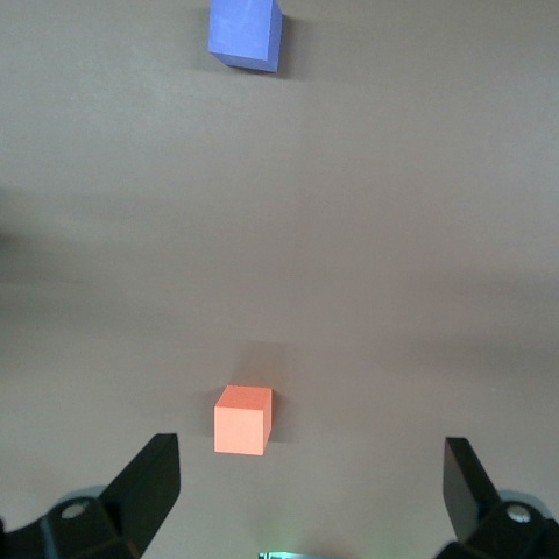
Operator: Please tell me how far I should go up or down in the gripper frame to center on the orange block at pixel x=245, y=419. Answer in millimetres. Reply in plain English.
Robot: It's 153 mm down in the gripper's frame.
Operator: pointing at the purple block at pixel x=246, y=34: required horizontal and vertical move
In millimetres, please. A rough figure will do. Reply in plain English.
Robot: Shift 83 mm left and 268 mm up.
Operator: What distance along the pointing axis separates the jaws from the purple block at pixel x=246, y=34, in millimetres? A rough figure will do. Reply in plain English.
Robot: About 308 mm.
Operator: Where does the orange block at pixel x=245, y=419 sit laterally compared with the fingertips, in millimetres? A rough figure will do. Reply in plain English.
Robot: 108 mm left, more or less.
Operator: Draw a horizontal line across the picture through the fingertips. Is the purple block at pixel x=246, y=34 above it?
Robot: Yes.
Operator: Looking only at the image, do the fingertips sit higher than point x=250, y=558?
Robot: Yes.
